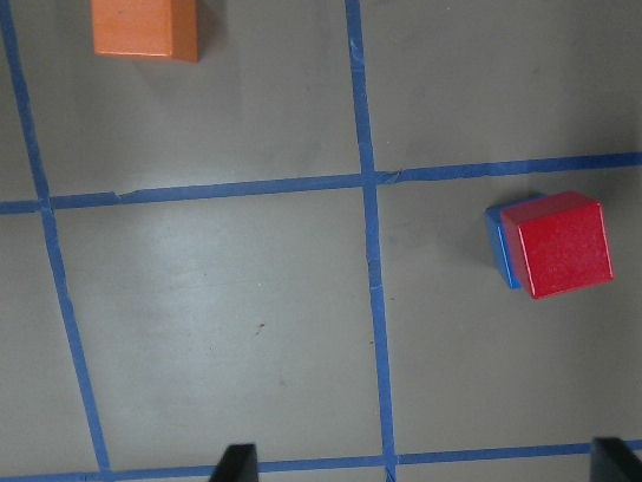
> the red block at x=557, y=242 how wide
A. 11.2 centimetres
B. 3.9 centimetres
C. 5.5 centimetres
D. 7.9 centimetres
C
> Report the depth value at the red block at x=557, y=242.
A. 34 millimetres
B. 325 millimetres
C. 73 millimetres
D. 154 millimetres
B
